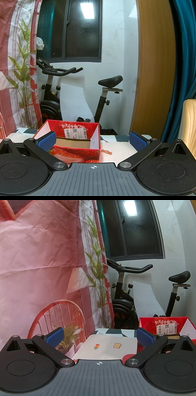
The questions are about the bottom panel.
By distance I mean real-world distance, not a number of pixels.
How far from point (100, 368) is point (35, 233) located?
44.8cm

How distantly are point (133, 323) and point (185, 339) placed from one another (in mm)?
1155

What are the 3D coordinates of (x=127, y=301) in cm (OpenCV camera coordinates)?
(30.5, 3.8, 114.7)

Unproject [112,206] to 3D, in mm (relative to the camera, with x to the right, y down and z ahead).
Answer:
(213, -1425, 1300)

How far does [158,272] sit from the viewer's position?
1.200 meters

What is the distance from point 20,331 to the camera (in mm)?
279

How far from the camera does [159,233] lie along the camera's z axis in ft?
3.654

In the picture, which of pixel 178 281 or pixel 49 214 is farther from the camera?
pixel 178 281

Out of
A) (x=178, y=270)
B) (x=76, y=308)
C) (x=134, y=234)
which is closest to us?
(x=76, y=308)

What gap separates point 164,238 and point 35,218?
4.404 ft

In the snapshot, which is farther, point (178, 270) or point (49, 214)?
point (178, 270)

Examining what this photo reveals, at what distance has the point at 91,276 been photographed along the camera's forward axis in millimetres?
744

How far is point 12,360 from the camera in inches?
1.81

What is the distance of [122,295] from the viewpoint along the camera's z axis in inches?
45.89

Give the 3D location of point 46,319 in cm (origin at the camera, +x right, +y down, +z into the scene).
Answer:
(-19.6, 8.0, 39.0)

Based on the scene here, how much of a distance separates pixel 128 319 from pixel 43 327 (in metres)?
0.968

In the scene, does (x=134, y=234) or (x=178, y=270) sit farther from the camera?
(x=134, y=234)

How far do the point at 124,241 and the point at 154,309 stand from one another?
981mm

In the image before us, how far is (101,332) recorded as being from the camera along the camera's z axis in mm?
748

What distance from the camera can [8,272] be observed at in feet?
0.806

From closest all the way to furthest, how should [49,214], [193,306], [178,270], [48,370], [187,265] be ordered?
[48,370], [49,214], [193,306], [187,265], [178,270]

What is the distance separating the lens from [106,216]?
4.627 ft

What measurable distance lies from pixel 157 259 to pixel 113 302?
761 millimetres
